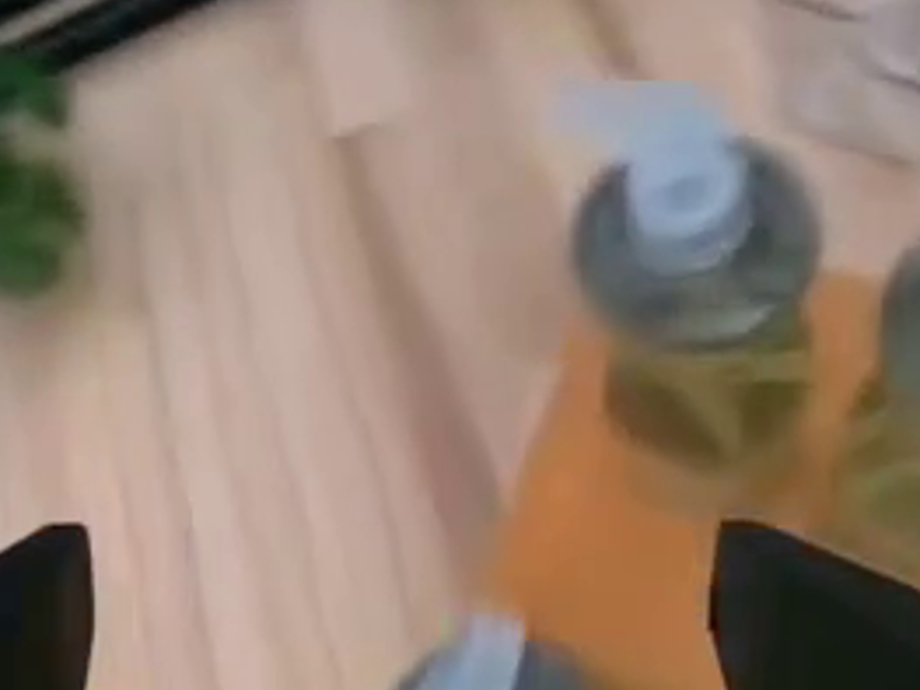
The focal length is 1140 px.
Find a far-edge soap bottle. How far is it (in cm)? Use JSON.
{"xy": [694, 222], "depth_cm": 26.3}
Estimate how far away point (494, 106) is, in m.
0.55
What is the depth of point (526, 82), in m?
0.55
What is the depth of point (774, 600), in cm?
9.5
